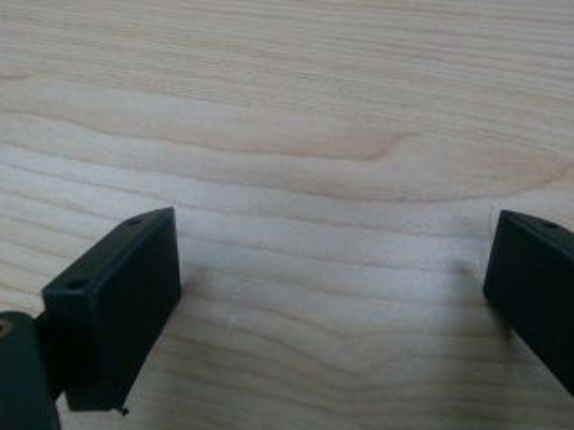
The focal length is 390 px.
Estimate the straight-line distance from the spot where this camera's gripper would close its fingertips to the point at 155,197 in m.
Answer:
0.051

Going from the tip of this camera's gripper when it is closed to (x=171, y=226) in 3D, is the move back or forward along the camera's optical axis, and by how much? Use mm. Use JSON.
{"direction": "back", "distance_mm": 27}

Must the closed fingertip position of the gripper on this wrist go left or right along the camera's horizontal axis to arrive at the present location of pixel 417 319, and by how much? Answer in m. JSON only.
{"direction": "right", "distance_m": 0.022}

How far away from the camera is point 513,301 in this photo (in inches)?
3.21

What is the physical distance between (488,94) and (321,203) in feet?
0.236

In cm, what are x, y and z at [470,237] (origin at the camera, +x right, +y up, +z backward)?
(5.2, -0.6, -10.8)

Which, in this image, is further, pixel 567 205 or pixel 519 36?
pixel 519 36

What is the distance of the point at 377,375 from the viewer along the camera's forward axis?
0.305 ft

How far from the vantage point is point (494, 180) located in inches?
4.57

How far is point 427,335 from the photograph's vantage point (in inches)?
3.81

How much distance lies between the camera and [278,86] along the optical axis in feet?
0.440

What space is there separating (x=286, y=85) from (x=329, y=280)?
0.071m

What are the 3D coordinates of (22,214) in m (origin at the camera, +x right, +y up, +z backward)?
(-0.077, 0.000, -0.113)

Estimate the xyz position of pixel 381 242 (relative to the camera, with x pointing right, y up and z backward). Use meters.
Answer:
(0.026, -0.008, -0.108)

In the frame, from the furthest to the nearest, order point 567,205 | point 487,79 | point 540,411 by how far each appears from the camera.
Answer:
point 487,79 > point 567,205 > point 540,411

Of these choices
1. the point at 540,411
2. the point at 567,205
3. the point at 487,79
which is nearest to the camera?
the point at 540,411

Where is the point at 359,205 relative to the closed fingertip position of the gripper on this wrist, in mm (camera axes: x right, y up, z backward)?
(10, 9, -1)

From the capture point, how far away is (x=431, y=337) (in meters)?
0.097

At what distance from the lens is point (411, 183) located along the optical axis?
11.6cm

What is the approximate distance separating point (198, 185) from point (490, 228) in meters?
0.086

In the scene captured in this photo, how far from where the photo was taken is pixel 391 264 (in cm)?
10.5

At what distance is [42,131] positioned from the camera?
5.01 inches

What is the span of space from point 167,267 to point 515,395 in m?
0.086

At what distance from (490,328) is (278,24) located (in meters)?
0.127

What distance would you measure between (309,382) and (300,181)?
0.055 meters

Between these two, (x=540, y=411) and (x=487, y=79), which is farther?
(x=487, y=79)

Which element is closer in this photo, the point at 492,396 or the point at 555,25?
the point at 492,396
